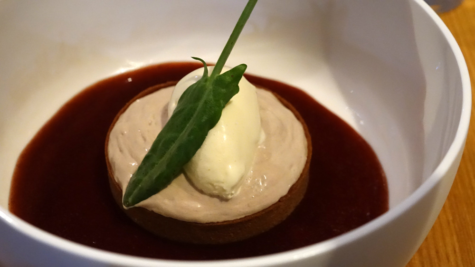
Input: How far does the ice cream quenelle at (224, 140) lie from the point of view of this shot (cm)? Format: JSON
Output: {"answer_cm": 21.1}
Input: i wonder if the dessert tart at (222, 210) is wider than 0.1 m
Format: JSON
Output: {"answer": false}
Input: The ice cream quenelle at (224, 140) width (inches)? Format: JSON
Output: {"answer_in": 1.5}
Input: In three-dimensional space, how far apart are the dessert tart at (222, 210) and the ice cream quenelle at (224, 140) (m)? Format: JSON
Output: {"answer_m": 0.027}
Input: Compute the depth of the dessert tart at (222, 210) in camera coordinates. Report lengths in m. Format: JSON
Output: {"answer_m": 0.215}
